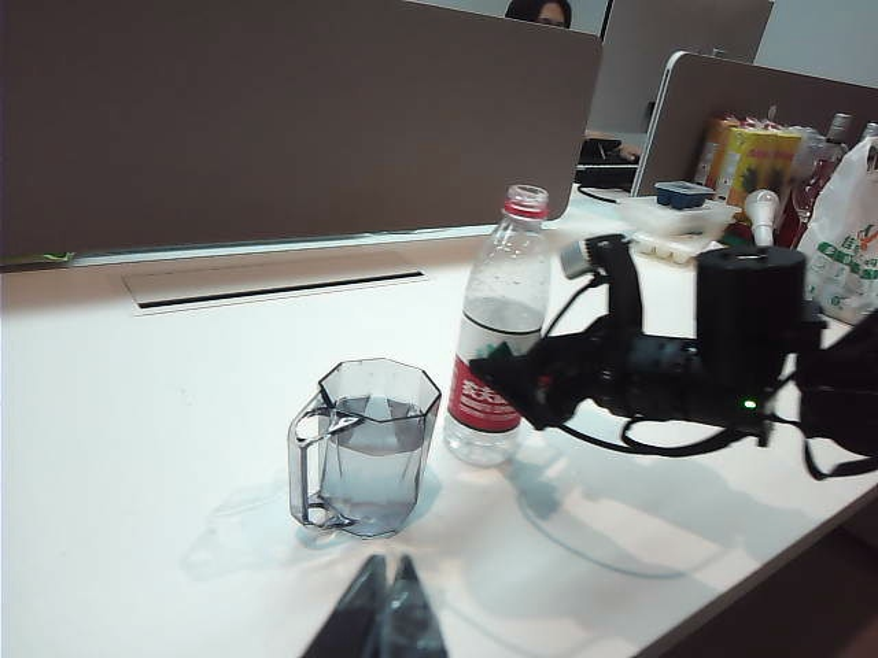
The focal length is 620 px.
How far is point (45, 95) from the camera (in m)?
0.67
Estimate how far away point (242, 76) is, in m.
0.77
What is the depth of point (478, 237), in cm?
112.4
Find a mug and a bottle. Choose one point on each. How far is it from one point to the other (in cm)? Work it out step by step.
Mug: pixel (366, 424), depth ≈ 38.8 cm
Bottle: pixel (508, 288), depth ≈ 45.8 cm
Offset in the image plane ≈ 13.0 cm
Depth offset = 45.8 − 38.8 = 7.0 cm
Distance = √(offset in the image plane² + depth offset²) = √(13.0² + 7.0²) = 14.8 cm
